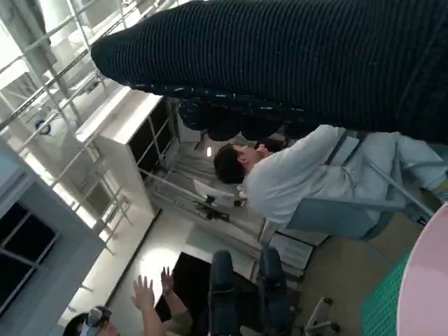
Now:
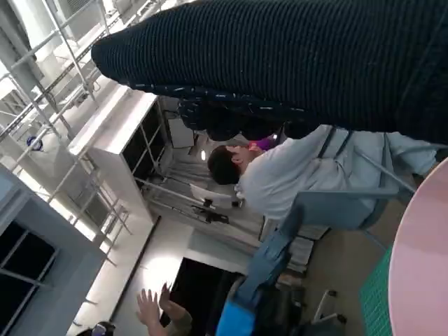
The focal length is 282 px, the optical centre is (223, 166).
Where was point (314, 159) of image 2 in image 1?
[321, 166]
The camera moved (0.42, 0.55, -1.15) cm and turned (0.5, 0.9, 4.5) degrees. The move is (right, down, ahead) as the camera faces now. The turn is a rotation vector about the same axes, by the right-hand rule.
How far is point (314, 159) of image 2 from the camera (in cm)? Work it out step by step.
Match in image 1: (321, 166)
Lens distortion: small
With the camera's turn undone = (321, 166) rotated by (-0.5, -0.9, -4.5) degrees = (316, 161)
Shift in x = 316 − 314 = 2 px, too small to triangulate
Estimated depth ≈ 108.6 cm
